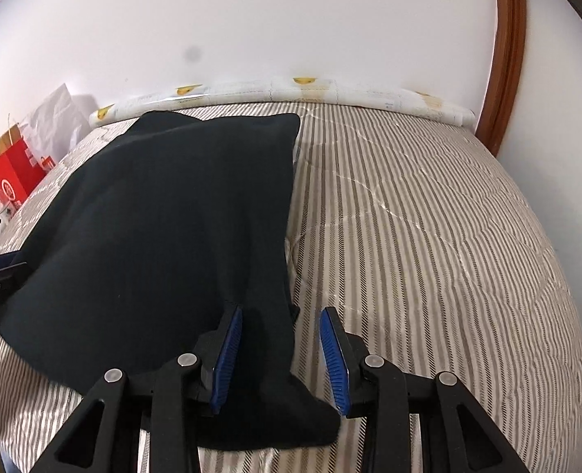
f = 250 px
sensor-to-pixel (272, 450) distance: 10.4 cm
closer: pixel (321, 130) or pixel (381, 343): pixel (381, 343)
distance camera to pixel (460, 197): 25.1 cm
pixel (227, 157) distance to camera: 17.6 cm
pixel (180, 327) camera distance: 11.0 cm
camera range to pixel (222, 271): 13.2 cm
